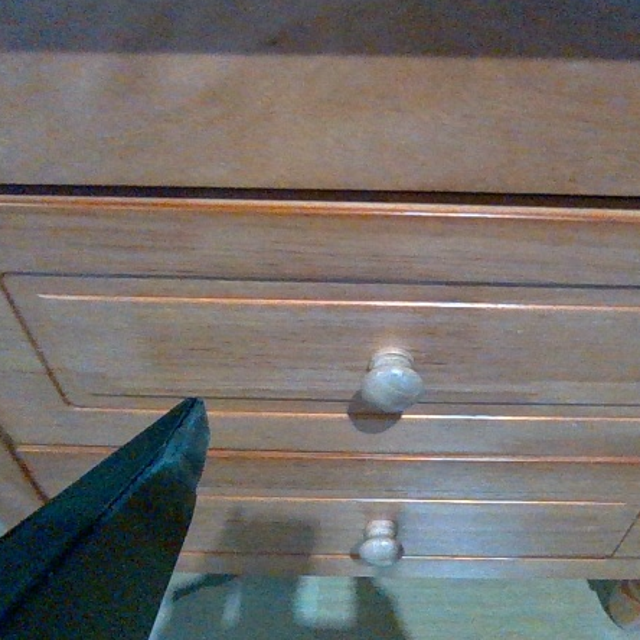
Query: Is the knob inside 2.5 inches of the manipulator's finger tips?
(1) No
(2) Yes
Result: (1) No
